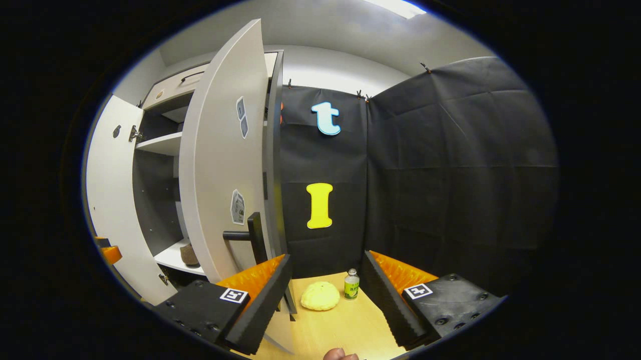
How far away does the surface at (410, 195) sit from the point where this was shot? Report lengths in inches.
30.7
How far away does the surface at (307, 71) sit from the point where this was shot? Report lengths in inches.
40.6
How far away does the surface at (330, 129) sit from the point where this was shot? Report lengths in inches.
40.3
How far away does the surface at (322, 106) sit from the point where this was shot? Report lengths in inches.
39.8
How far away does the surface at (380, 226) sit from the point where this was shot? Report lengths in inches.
39.1
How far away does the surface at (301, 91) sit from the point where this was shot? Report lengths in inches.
38.7
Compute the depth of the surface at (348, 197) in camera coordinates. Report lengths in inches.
42.9
